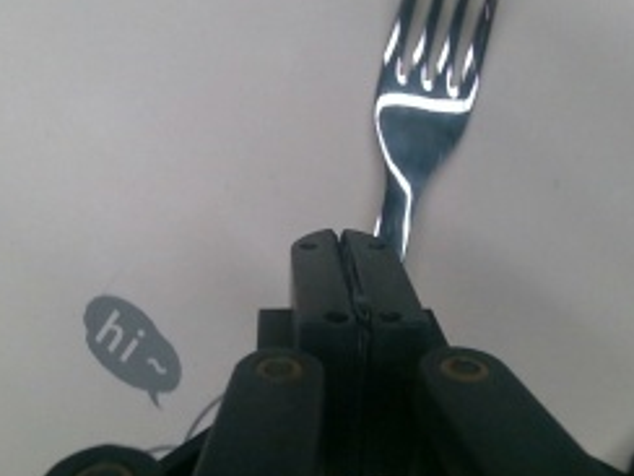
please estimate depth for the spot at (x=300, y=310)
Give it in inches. 3.1in.
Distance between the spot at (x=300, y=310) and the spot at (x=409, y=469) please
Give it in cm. 2.6cm.
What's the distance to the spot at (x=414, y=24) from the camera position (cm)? 14.6cm.
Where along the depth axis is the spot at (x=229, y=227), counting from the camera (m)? 0.150m.
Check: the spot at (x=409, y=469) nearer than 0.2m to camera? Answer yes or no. Yes.
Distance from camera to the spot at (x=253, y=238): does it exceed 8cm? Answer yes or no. Yes.
